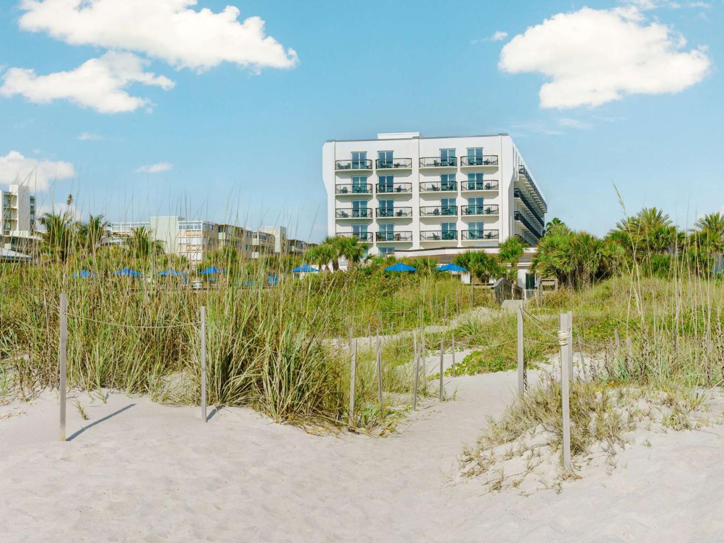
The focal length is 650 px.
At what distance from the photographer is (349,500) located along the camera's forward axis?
17.8ft

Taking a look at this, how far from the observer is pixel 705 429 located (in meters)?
5.05

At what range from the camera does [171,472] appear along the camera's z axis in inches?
208

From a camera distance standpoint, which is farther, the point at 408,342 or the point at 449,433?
the point at 408,342

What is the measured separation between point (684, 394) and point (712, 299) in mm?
10045

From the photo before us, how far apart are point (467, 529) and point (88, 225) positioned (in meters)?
6.48

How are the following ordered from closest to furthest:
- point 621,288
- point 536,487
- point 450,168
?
point 536,487
point 621,288
point 450,168

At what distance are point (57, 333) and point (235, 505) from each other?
376 centimetres

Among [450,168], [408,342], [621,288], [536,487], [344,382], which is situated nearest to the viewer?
[536,487]

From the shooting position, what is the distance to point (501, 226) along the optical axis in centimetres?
6362

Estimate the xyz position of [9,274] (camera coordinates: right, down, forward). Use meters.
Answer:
(-4.66, 0.04, 8.71)

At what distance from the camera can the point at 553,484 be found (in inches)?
190

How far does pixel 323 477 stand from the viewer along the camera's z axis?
19.2 feet

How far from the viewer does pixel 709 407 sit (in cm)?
557

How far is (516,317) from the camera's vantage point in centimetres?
1691

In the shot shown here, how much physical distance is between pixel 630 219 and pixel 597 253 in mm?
20175

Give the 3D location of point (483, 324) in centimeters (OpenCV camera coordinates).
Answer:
(305, 134, 1631)

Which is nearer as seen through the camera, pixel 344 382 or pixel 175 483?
pixel 175 483

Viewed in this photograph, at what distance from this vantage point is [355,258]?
1763 inches

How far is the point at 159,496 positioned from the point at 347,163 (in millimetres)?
63551

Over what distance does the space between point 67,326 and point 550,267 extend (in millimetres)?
24931

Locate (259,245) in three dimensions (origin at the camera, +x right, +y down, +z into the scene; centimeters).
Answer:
(-124, -31, 793)

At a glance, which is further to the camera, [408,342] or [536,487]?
[408,342]
